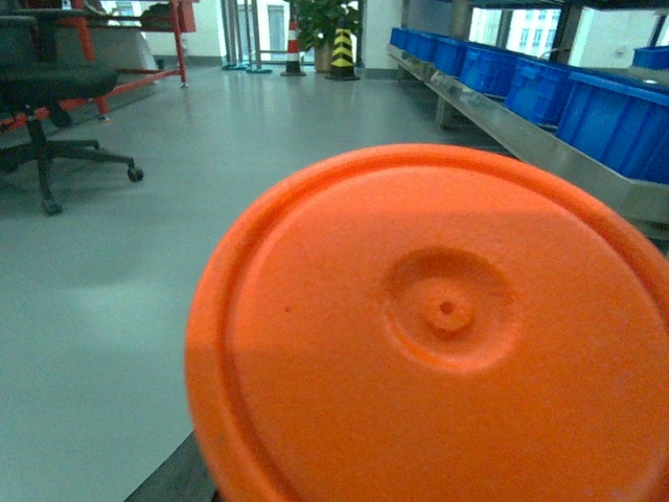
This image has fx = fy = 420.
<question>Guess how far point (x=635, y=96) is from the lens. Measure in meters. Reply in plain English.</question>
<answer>Point (x=635, y=96) sits 0.825 m from the camera.</answer>
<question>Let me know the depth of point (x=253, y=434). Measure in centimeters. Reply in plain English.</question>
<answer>The distance from the camera to point (x=253, y=434) is 6.7 cm.</answer>
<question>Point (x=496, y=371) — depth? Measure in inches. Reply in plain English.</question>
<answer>Point (x=496, y=371) is at a depth of 2.7 in.</answer>
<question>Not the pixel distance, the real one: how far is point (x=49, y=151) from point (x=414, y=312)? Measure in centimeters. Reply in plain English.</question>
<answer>The real-world distance between point (x=49, y=151) and point (x=414, y=312) is approximately 198.6 cm.</answer>
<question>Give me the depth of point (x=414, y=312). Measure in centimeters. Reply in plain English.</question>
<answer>Point (x=414, y=312) sits 7.2 cm from the camera.</answer>
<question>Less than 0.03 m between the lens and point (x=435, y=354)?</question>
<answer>no</answer>
